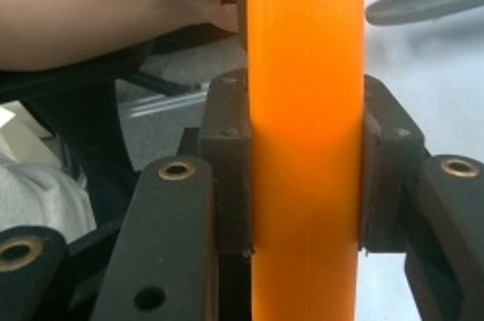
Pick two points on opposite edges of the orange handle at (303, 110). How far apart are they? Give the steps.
Real size ≈ 2.2 cm
Edge pixels: (248, 110), (363, 110)
Size in the image = 363 − 248 = 115 px
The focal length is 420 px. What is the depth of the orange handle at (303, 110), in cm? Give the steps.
Distance from the camera = focal length × real size / size in the image = 420 × 2.2 / 115 = 8.0 cm
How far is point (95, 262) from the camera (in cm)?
6.7
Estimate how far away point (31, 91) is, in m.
0.390
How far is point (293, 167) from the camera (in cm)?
8.2
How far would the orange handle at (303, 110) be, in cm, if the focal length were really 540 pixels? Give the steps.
Distance from the camera = focal length × real size / size in the image = 540 × 2.2 / 115 = 10.3 cm
